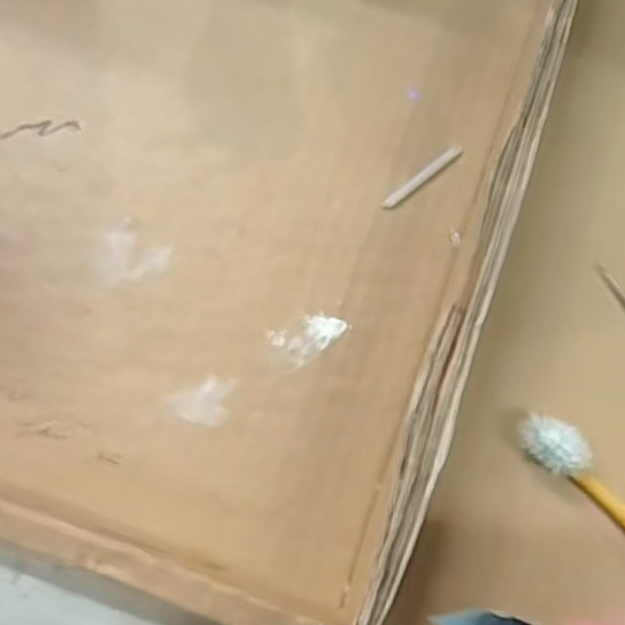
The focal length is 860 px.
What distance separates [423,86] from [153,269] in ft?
0.49

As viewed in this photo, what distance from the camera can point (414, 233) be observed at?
0.37 m

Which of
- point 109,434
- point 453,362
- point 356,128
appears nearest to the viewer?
point 453,362

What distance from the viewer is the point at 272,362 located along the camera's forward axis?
0.35 metres

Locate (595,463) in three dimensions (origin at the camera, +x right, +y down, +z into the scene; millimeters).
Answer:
(112, 60, 339)

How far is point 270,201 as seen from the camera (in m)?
0.38

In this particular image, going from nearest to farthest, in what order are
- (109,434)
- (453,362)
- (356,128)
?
(453,362) → (109,434) → (356,128)

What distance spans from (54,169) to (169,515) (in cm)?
16.0

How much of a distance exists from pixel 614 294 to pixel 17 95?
274 mm

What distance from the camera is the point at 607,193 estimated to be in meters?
0.38

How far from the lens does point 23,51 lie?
15.58 inches

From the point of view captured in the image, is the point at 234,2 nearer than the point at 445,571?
No

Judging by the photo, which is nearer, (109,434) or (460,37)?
(109,434)

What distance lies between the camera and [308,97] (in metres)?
0.40

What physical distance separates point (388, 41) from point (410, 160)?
64 mm

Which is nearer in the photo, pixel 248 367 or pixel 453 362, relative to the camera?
pixel 453 362

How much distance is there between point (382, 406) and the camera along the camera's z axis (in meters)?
0.35

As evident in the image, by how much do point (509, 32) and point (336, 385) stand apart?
188 mm

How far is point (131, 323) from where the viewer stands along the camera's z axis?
1.163 ft

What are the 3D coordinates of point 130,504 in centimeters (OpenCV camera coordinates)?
(-7.0, 7.4, 32.9)

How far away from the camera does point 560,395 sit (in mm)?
346

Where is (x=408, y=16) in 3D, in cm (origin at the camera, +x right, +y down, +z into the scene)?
(4.5, -14.0, 41.1)

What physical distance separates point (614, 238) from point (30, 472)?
0.26 metres
